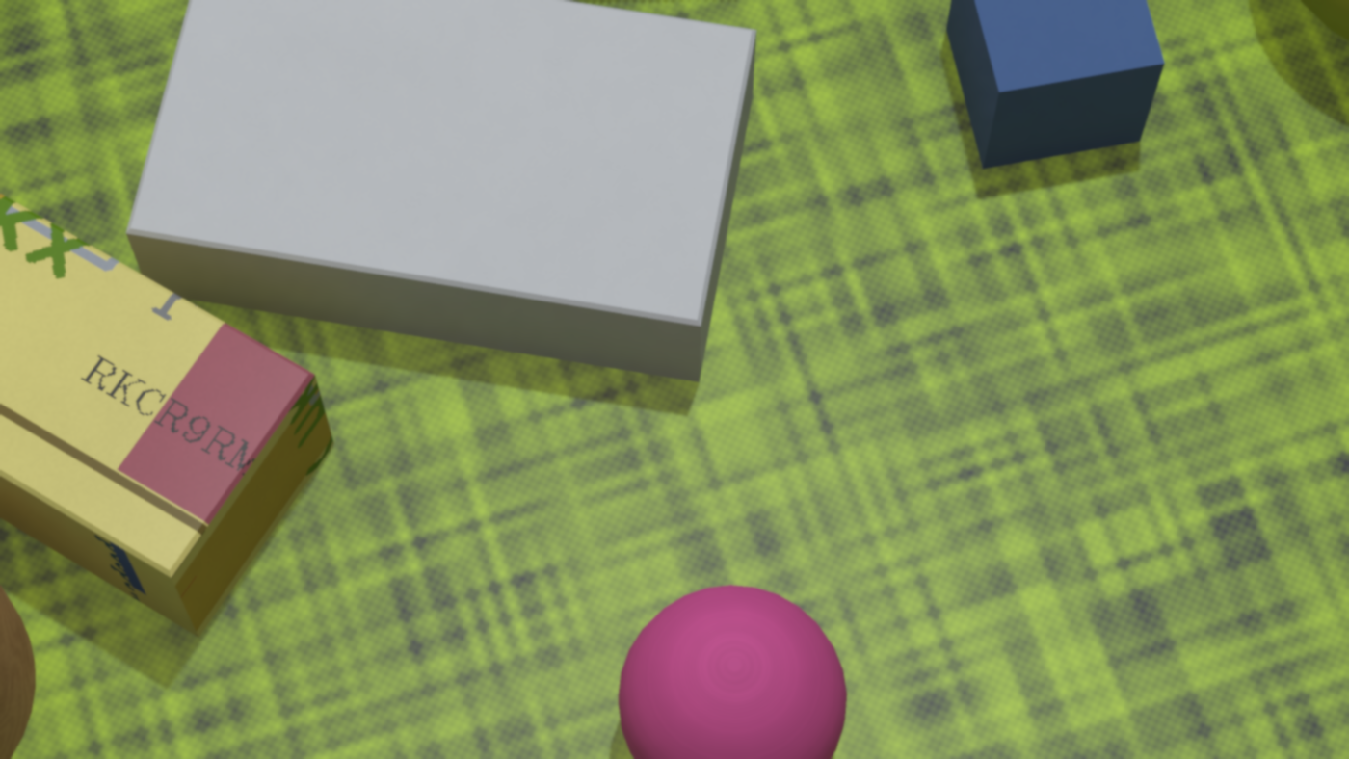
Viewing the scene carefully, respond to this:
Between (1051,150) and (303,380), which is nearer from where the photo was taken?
(303,380)

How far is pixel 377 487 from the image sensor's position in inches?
22.79

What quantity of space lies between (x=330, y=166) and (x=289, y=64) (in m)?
0.024

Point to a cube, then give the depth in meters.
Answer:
(1054,74), 0.577 meters

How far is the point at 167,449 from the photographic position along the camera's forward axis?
54.3cm

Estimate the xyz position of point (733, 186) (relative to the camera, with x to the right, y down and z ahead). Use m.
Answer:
(0.012, -0.038, 0.595)

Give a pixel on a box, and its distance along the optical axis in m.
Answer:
(453,171), 0.573 m

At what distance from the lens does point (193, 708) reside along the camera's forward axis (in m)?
0.562

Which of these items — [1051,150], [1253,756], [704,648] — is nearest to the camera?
[704,648]

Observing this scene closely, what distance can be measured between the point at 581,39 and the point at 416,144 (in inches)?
1.52

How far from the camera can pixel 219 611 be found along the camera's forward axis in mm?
569

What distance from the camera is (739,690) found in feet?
1.711

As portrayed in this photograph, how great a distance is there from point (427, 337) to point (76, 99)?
0.294ft

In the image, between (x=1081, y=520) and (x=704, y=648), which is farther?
(x=1081, y=520)

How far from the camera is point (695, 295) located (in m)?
0.563

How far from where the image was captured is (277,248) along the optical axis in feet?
1.860

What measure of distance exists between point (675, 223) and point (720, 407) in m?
0.039

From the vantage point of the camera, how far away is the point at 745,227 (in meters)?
0.600

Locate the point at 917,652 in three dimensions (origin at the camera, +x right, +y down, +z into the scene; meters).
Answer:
(0.045, 0.051, 0.566)
